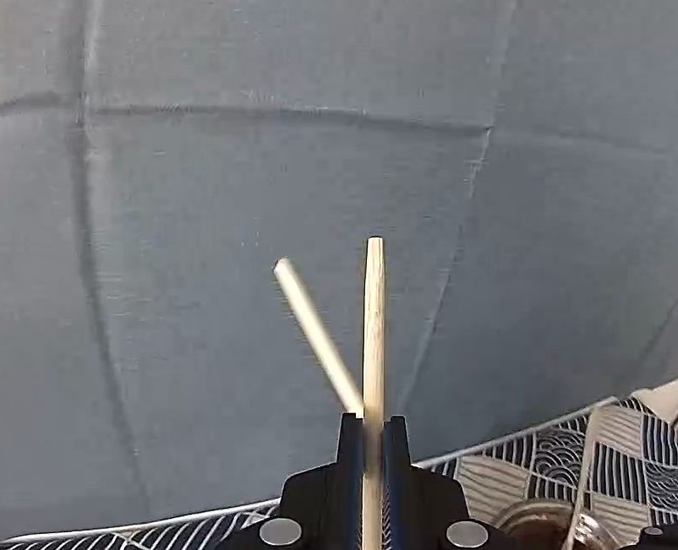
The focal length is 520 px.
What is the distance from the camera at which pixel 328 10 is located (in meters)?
0.207

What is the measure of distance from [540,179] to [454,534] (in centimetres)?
28.1

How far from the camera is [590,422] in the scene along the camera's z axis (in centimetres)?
54.3

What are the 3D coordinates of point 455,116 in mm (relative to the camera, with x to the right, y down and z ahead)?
(60, -84, 261)

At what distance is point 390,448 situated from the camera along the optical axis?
101 millimetres

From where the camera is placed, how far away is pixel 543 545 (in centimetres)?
37.8

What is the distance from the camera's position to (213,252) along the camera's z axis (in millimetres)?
250

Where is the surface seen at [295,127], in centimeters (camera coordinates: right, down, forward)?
(-2.0, -6.7, 23.2)

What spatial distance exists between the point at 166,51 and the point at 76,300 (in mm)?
125

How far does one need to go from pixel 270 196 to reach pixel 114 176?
0.245 feet

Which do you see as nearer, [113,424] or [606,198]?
[113,424]

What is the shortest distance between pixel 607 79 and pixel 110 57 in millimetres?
287

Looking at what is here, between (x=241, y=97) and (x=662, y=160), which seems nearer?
(x=241, y=97)

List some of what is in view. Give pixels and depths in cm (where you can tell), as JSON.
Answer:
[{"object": "blue-grey cushioned backrest", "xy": [286, 49], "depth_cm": 21.0}, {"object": "upright wooden chopstick", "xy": [372, 328]}]

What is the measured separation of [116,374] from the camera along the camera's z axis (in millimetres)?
267

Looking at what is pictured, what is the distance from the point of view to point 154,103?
0.656 feet

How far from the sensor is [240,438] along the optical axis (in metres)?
0.338

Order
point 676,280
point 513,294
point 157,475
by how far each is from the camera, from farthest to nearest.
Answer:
point 676,280 → point 513,294 → point 157,475
